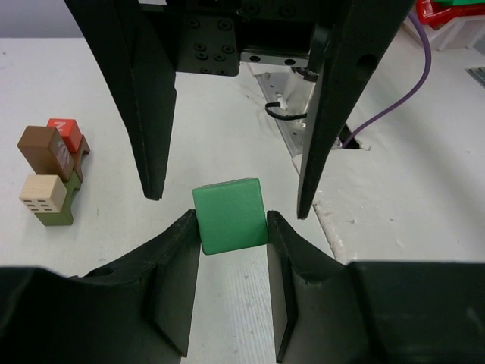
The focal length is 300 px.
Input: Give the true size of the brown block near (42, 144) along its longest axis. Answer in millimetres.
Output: 69 millimetres
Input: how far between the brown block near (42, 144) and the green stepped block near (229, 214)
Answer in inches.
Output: 9.9 inches
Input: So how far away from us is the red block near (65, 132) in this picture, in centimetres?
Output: 34.8 centimetres
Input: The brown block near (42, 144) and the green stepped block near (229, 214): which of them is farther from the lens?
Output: The brown block
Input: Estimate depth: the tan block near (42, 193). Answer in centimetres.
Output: 29.7 centimetres
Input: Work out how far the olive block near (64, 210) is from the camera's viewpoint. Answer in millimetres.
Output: 326 millimetres
